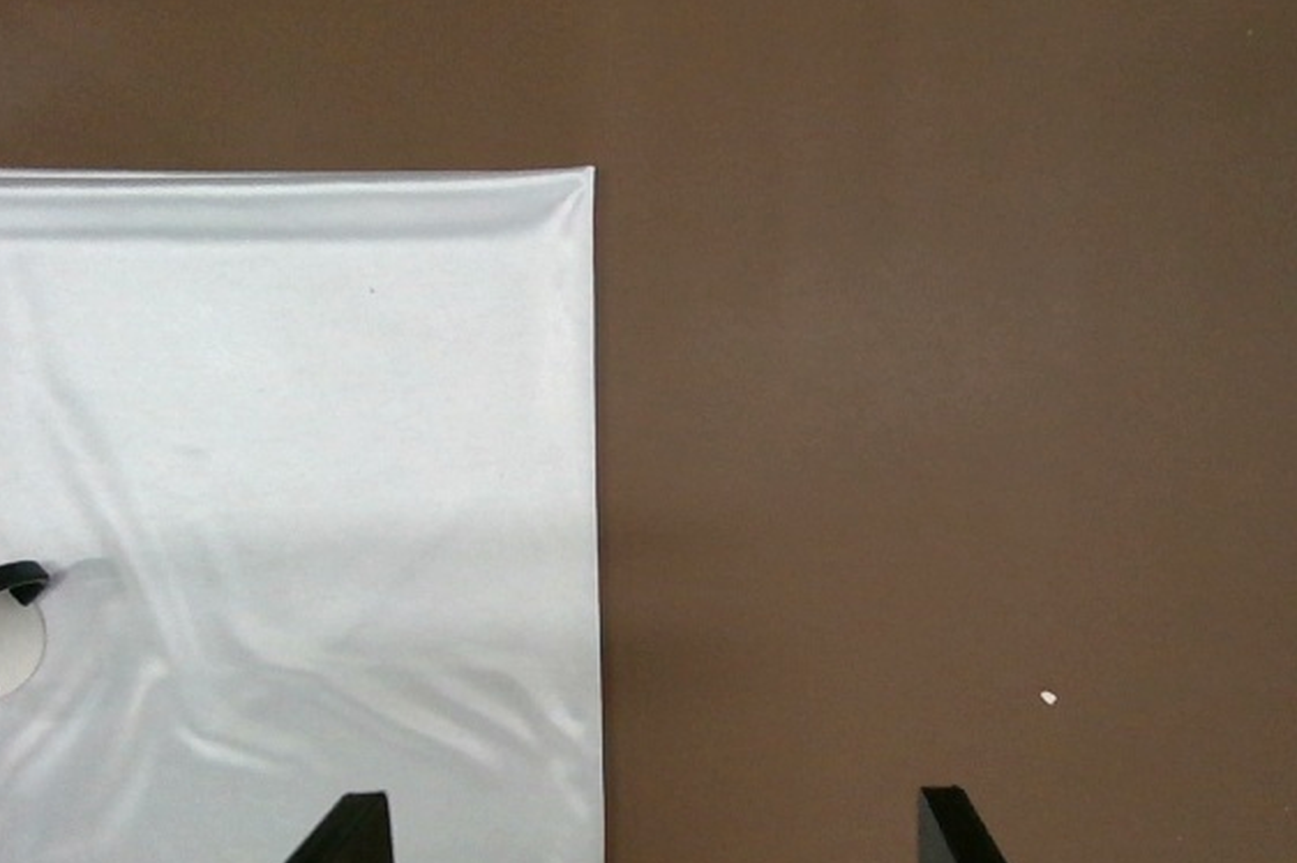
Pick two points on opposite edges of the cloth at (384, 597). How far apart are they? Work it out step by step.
Actual span ≈ 37.9 cm
Opposite edges: (45, 597), (596, 597)
Span in the image = 596 − 45 = 551 px
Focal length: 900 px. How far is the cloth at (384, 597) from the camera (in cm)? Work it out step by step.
Distance = focal length × actual span / span in the image = 900 × 37.9 / 551 = 61.9 cm
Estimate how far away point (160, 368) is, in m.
0.596
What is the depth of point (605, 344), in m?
0.594
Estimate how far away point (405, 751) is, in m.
0.609
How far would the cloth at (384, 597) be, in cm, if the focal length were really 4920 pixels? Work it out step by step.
Distance = focal length × actual span / span in the image = 4920 × 37.9 / 551 = 338.4 cm
